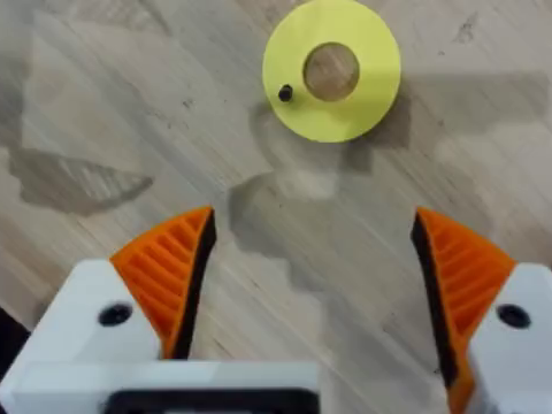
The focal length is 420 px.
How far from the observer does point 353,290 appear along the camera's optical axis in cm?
32.3

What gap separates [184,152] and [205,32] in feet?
0.278

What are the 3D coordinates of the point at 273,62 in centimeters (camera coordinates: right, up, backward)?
(-0.2, 9.4, -27.3)

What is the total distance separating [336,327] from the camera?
333mm

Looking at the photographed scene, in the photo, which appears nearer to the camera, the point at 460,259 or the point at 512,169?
the point at 460,259

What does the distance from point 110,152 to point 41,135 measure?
0.177 ft

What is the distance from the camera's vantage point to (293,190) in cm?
30.9

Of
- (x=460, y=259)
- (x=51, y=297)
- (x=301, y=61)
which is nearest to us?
(x=460, y=259)

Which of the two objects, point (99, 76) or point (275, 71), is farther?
point (99, 76)

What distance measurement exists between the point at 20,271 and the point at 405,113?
1.080 ft

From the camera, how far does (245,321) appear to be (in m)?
0.342

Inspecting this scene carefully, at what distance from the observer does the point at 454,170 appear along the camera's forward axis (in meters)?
0.291

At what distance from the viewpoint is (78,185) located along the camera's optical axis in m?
0.331

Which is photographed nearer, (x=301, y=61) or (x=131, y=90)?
(x=301, y=61)

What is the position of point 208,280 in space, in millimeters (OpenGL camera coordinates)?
(-53, -58, -336)

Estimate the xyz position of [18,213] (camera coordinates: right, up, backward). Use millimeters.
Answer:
(-202, -5, -345)

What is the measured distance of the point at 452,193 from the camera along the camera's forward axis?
0.967 feet

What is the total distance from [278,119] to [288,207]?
6.5 cm

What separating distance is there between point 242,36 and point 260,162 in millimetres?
88

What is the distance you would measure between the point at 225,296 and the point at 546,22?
0.298 metres

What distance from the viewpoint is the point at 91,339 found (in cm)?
13.7

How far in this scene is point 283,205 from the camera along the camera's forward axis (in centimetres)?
31.3

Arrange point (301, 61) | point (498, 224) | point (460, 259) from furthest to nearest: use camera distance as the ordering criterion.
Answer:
1. point (498, 224)
2. point (301, 61)
3. point (460, 259)
